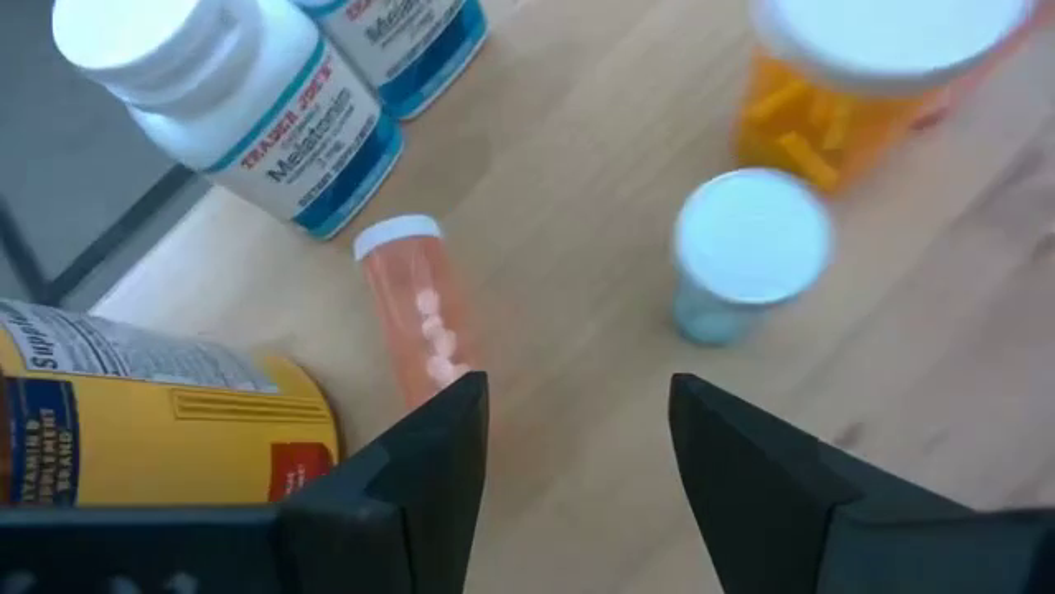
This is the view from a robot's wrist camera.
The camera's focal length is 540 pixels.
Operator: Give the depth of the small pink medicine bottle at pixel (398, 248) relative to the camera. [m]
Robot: 0.162 m.
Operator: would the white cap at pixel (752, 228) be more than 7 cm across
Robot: Nope.
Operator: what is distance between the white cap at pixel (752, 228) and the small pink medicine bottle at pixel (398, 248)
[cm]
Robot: 10.4 cm.
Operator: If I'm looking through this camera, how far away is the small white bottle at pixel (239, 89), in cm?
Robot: 13.1 cm.
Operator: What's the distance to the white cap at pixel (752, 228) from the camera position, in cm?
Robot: 9.7 cm.
